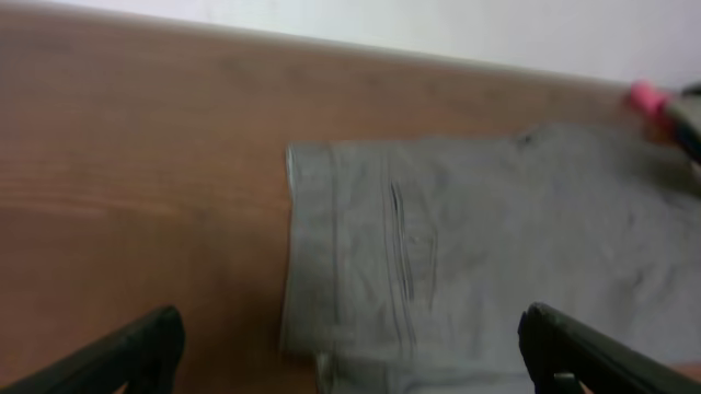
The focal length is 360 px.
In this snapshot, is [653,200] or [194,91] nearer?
[194,91]

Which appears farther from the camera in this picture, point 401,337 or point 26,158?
point 26,158

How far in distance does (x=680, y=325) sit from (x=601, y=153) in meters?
0.25

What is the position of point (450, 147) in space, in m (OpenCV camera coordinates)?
(0.118, -0.061, 0.428)

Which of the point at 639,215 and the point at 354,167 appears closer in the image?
the point at 354,167

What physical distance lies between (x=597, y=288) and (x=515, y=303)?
9.9 centimetres

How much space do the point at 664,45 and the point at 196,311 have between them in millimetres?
849

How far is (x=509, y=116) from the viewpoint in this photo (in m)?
0.52

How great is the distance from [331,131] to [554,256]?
0.27m

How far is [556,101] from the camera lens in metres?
0.60

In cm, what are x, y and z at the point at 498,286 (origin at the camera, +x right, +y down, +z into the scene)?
(12.7, 7.7, 30.8)

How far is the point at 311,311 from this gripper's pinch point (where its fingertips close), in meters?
0.17

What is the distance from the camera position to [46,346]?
0.21m

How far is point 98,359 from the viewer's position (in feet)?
0.21

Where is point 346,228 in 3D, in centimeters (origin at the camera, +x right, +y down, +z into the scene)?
(-0.5, 2.7, 31.0)

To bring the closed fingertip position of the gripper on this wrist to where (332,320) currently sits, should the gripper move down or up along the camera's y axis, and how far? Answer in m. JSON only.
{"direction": "down", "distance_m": 0.054}

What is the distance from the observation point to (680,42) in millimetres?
633

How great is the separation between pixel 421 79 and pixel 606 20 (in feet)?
1.10

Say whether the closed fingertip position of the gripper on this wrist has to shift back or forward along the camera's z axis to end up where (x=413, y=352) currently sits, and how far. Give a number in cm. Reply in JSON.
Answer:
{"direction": "forward", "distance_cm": 15.1}

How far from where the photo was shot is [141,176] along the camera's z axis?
1.006 ft

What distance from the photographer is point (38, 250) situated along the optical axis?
0.809ft

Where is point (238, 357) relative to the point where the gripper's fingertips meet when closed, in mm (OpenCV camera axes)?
(-73, 70, 134)

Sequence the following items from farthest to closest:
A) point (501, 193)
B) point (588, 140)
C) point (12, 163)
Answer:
point (588, 140)
point (501, 193)
point (12, 163)

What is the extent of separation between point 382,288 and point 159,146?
0.24m

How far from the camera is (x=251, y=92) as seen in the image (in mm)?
421

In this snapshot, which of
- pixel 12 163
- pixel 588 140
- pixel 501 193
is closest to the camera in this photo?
pixel 12 163

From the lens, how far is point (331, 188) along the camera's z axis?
342 millimetres
